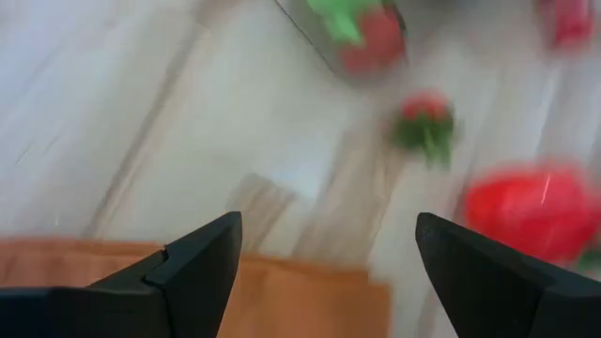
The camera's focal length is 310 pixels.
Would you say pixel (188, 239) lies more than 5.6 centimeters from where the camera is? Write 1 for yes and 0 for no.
1
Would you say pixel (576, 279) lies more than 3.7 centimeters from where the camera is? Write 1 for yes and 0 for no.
1
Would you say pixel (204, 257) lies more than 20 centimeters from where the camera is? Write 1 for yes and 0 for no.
0
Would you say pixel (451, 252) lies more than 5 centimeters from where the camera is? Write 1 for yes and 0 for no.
1
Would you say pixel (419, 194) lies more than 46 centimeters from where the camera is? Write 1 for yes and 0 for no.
0
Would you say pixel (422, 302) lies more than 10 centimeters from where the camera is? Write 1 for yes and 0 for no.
1
